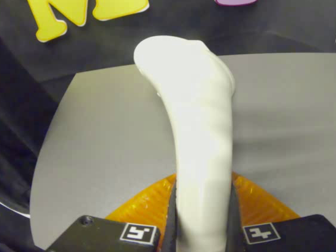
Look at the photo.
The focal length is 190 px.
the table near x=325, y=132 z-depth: 18 centimetres
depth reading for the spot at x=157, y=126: 23 centimetres
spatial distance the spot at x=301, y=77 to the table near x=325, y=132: 12 centimetres
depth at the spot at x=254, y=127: 21 centimetres
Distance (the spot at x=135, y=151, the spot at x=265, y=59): 26 centimetres
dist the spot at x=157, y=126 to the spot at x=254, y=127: 11 centimetres
